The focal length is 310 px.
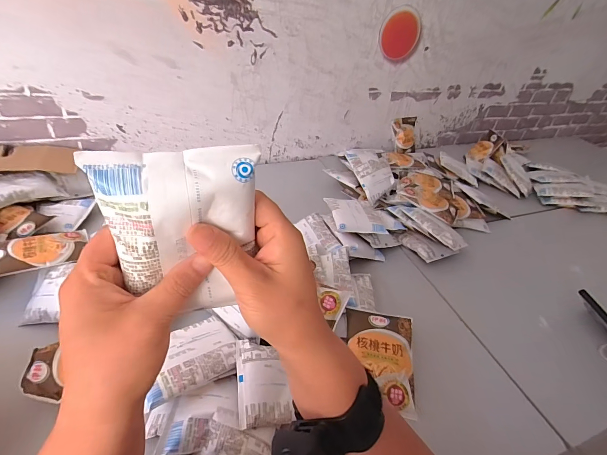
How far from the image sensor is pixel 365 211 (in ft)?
2.071

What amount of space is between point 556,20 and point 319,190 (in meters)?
0.954

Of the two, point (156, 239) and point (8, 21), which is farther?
point (8, 21)

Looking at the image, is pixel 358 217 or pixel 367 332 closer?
pixel 367 332

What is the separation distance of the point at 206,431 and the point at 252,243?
0.243 meters

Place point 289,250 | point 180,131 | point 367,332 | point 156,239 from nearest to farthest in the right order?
point 156,239
point 289,250
point 367,332
point 180,131

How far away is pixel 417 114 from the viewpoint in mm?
1009

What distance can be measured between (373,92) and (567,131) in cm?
103.4

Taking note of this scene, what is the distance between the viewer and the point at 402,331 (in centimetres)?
45.9

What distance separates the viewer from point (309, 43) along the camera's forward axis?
0.764 m

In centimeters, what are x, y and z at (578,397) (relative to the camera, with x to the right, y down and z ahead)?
(44.4, 27.4, 50.6)

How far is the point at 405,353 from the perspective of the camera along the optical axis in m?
0.435

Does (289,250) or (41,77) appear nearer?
(289,250)

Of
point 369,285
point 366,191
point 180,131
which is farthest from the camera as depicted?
point 180,131

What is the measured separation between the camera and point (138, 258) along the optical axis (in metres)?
0.191

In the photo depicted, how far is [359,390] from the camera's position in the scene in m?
0.245

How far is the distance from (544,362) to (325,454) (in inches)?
20.26

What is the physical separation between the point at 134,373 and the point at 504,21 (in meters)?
1.233

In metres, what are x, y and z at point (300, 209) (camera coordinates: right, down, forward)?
(-0.007, -0.043, 0.747)

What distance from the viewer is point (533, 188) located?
88.6 cm

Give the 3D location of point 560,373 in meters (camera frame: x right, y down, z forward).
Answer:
(0.429, 0.243, 0.523)

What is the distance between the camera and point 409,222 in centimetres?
64.3

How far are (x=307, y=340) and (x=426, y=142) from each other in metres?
1.053
